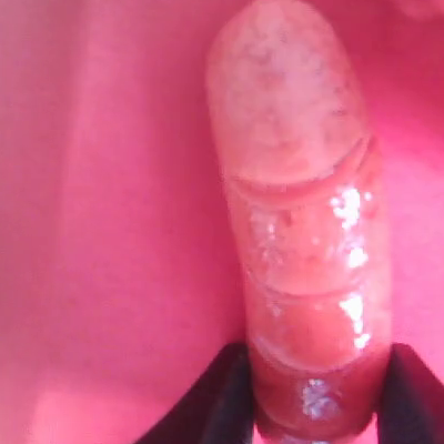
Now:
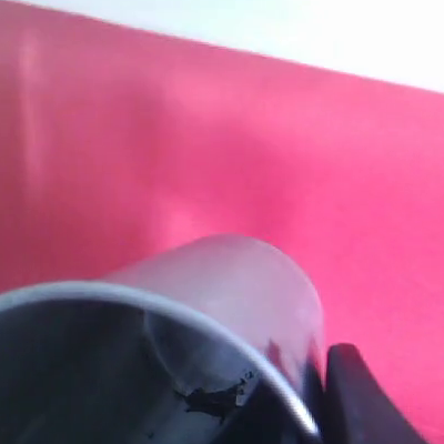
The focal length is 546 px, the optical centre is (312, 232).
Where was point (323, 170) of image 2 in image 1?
out of view
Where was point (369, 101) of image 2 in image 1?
out of view
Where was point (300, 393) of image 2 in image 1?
moved
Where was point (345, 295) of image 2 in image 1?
out of view
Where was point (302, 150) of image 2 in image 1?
out of view
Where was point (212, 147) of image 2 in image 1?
out of view
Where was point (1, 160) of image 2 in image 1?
out of view
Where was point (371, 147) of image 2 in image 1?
out of view
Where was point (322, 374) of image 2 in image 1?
on the gripper
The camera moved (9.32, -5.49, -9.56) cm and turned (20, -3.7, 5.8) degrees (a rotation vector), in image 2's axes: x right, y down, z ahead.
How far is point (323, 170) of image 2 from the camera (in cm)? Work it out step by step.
Match in image 1: out of view, so can't triangulate
Depth by eye ≈ 19.6 cm
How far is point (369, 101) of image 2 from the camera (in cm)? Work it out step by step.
Match in image 1: out of view, so can't triangulate
Depth by eye ≈ 19.3 cm
